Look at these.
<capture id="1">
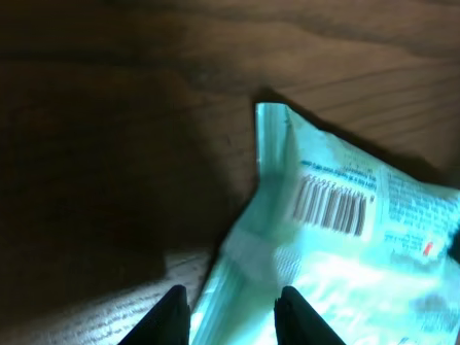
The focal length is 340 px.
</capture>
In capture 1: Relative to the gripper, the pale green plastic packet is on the right.
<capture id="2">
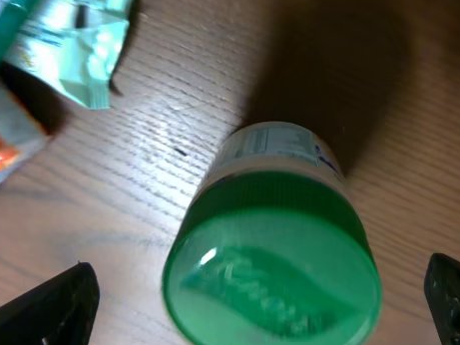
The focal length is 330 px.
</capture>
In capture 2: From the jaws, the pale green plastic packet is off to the left as seen in the photo.
